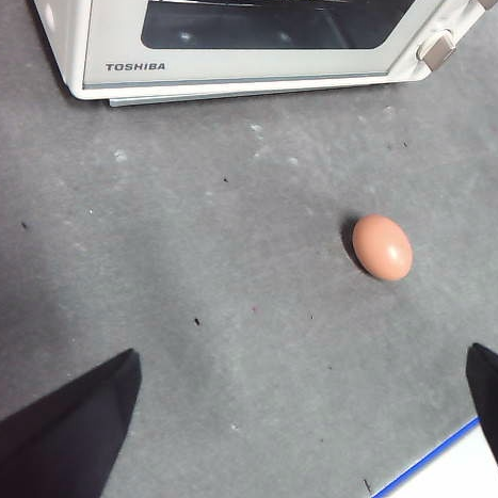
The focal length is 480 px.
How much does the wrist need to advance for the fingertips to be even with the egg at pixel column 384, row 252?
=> 260 millimeters
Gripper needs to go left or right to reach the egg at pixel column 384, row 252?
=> right
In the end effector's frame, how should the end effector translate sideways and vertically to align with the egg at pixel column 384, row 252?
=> 63 millimeters right, then 74 millimeters down
